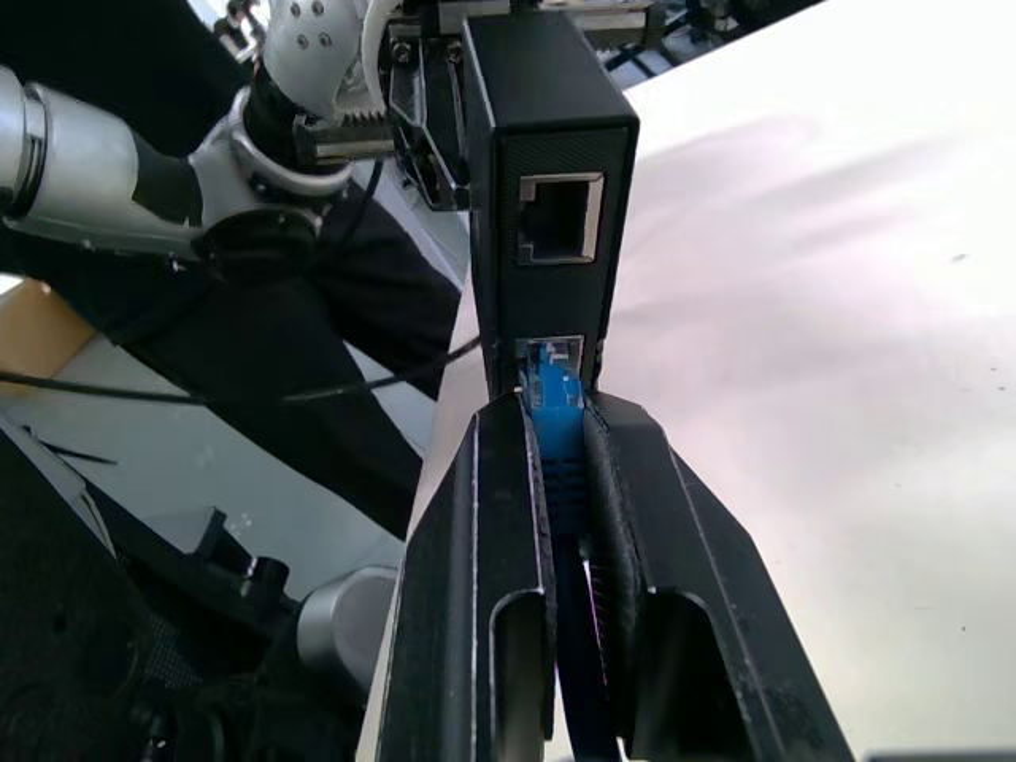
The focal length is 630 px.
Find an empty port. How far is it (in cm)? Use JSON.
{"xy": [558, 218], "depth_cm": 8.6}
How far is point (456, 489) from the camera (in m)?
0.071
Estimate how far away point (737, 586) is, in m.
0.061
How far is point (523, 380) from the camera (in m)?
0.101
